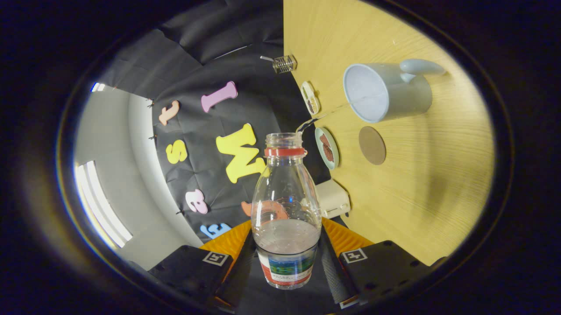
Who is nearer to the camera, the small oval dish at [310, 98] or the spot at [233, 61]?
the small oval dish at [310, 98]
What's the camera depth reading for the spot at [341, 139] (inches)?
18.6 inches
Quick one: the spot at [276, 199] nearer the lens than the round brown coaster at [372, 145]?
yes
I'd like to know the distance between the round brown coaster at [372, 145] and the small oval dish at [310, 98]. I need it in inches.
15.0 inches
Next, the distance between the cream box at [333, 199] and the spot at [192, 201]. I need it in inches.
44.5 inches
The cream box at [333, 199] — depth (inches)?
21.3 inches
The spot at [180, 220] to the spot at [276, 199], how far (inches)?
69.0 inches
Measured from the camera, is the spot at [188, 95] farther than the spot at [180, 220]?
no
